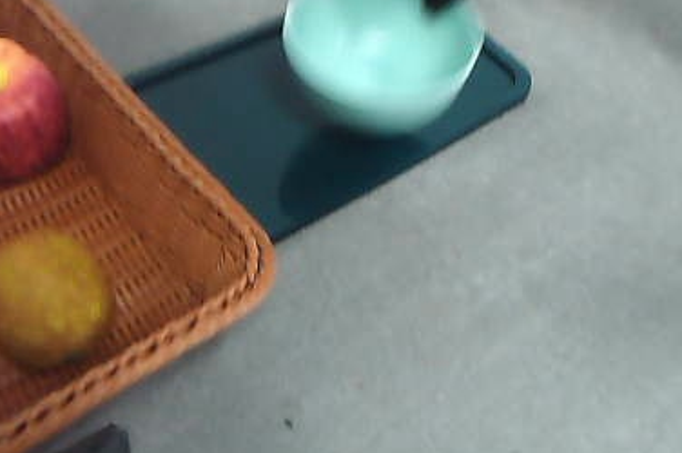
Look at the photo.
**Question:** Toward the wicker basket at pixel [187, 182]: must the golden oval fruit shift left or right in the frame?
[a] left
[b] right
**Answer:** b

**Question:** Tell me whether the golden oval fruit needs to go down or up in the image to reach the wicker basket at pixel [187, 182].
[a] down
[b] up
**Answer:** b

